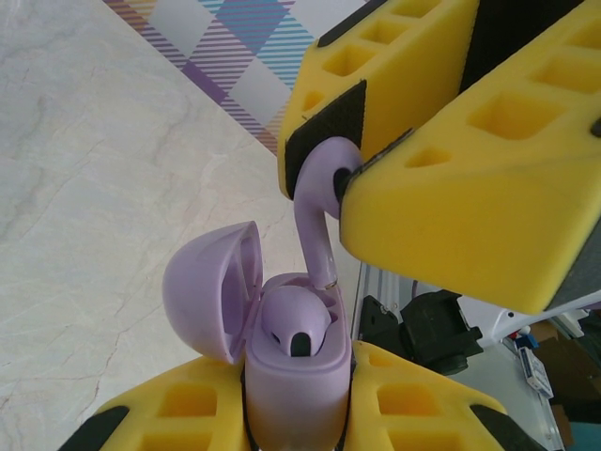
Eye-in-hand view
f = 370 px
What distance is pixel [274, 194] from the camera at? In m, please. Approximately 0.566 metres.
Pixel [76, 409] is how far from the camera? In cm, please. Approximately 25.8 centimetres.
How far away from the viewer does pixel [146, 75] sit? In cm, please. Approximately 51.8 centimetres.
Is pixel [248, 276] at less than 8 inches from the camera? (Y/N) Y.
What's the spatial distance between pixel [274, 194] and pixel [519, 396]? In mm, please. Approximately 644 millimetres.
